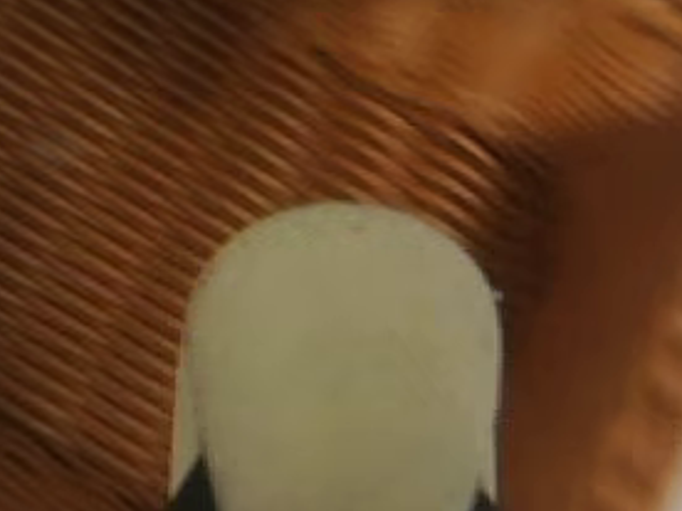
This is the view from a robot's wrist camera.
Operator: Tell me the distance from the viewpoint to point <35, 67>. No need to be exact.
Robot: 32 centimeters
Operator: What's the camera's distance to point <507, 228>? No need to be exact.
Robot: 32 centimeters
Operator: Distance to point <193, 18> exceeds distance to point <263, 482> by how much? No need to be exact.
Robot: 23 centimeters
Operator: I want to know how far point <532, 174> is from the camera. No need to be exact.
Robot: 32 centimeters
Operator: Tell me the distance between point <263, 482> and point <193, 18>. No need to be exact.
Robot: 24 centimeters
